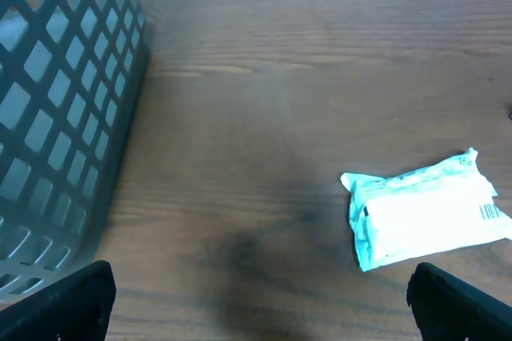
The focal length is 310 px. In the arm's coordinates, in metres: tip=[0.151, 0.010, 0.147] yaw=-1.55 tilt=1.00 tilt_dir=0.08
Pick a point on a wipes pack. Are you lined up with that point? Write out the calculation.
Wipes pack: at (429, 212)
Going straight down, the gripper lands at: (278, 324)
Offset right in the image: about 0.120 m
Offset up in the image: about 0.076 m
Image right, in the arm's axes = (cos(yaw), sin(yaw)) = (cos(-1.55), sin(-1.55)) = (0.021, -1.000)
Image up, in the arm's axes = (-sin(yaw), cos(yaw)) = (1.000, 0.021)
Move = offset right * image right + offset up * image up = 0.120 * (0.021, -1.000) + 0.076 * (1.000, 0.021) = (0.079, -0.118) m
New position = tip + move = (0.151, 0.010) + (0.079, -0.118) = (0.230, -0.108) m
Distance to move = sqrt(0.079^2 + (-0.118)^2) = 0.142 m
Lined up (within 0.02 m)? 0.142 >= 0.02, so no
